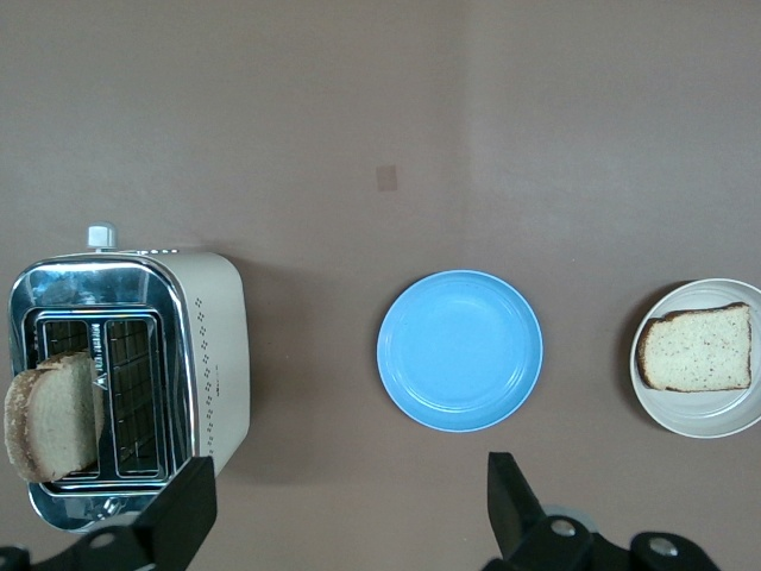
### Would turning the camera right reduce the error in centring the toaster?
no

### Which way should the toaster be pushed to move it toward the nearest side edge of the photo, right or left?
left

